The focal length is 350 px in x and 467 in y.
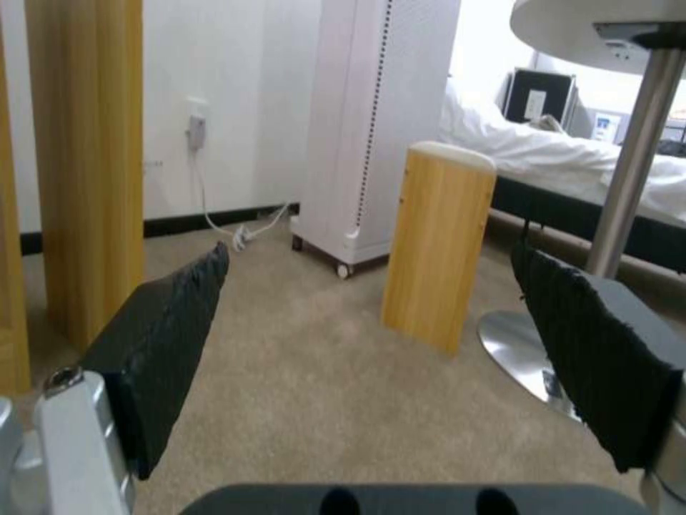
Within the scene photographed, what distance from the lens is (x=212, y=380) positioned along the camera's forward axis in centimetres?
71.4

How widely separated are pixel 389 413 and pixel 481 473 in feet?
0.633

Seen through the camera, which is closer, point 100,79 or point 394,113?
point 100,79

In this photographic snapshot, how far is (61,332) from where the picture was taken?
29.05 inches

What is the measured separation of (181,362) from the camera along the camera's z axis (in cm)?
8.1

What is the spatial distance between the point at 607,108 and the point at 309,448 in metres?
5.759

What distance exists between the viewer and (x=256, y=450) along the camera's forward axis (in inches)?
23.57

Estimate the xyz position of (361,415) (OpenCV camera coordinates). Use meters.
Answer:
(0.034, 0.243, 0.719)

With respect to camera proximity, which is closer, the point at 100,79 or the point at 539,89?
the point at 100,79

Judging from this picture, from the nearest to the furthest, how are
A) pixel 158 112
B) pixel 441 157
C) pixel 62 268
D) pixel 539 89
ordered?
pixel 62 268 < pixel 441 157 < pixel 158 112 < pixel 539 89

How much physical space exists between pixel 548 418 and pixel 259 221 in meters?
1.276

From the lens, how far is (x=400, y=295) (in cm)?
101.1

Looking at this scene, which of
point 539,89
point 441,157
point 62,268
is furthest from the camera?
point 539,89

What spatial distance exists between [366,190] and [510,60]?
4804 mm

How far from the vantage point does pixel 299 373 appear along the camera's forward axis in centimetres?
78.8

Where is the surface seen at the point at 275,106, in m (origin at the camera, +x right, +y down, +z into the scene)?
(-0.313, -0.518, 1.555)

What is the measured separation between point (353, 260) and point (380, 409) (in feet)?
1.843

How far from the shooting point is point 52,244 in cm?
71.5

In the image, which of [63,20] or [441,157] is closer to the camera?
[63,20]

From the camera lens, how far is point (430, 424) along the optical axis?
2.411 feet

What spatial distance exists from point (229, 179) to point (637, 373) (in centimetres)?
152.3

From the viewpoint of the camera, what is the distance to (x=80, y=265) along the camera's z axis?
0.638 m

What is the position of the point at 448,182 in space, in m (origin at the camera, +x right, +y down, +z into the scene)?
(0.268, -0.150, 0.895)
